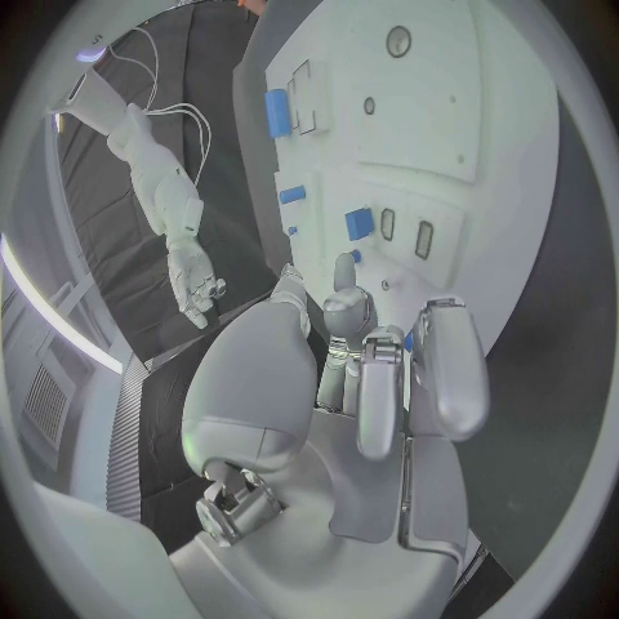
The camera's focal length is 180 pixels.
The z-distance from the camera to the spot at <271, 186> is 15.7 inches.
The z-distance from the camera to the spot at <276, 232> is 19.3 inches.
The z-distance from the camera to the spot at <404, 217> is 4.9 inches.
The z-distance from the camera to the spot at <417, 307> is 6.0 inches.
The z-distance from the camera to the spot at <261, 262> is 51.2 inches.
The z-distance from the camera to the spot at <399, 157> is 4.1 inches.
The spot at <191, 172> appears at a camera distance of 28.0 inches.
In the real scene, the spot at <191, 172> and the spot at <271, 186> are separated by 28.6 inches, point to point.
